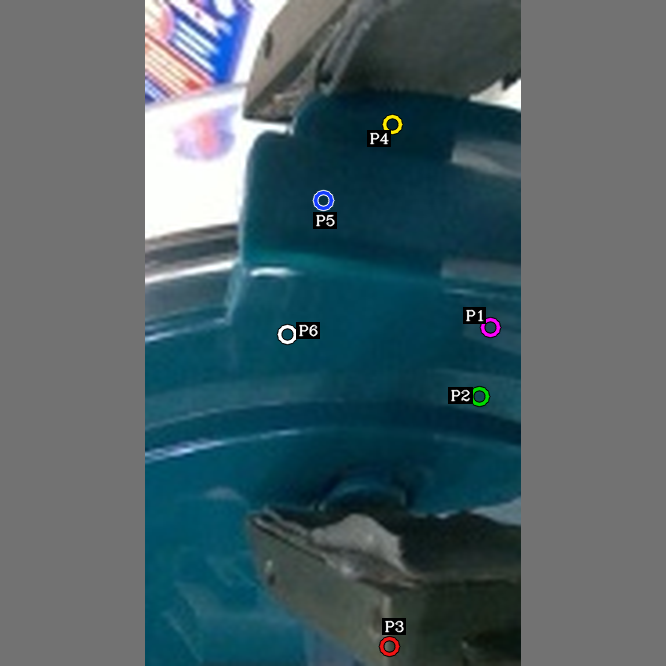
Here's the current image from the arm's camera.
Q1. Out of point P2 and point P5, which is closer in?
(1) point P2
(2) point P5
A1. 2

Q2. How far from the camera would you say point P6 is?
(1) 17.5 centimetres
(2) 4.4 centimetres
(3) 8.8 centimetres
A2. 3

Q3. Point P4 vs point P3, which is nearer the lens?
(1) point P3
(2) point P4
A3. 1

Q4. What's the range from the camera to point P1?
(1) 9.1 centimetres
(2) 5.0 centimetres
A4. 1

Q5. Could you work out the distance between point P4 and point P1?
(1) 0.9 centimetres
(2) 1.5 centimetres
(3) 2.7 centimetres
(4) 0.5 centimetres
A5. 3

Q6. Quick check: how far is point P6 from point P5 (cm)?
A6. 1.5 centimetres

